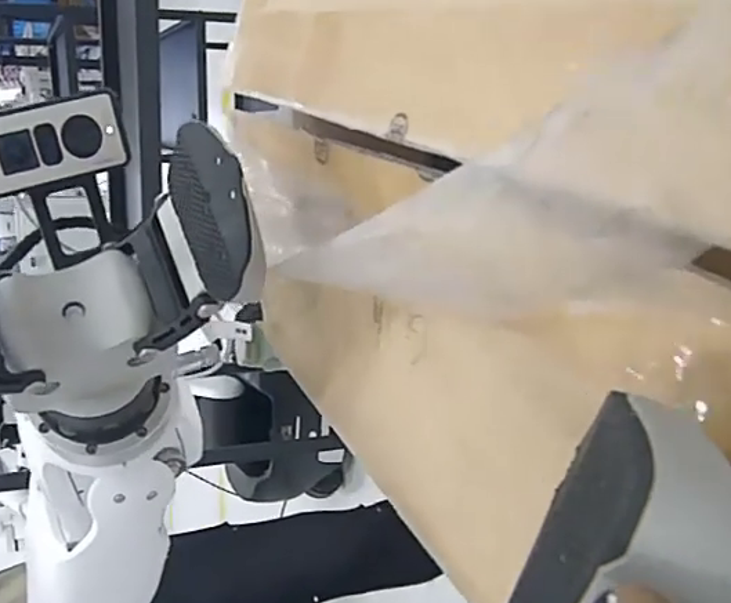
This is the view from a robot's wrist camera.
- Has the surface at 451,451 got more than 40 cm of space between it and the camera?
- no
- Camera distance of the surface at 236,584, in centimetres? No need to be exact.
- 89 cm
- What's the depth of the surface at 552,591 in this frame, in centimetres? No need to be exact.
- 8 cm
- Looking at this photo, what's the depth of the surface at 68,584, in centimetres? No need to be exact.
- 37 cm
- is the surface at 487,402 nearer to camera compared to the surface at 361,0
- yes
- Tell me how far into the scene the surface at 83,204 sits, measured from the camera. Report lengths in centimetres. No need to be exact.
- 31 cm
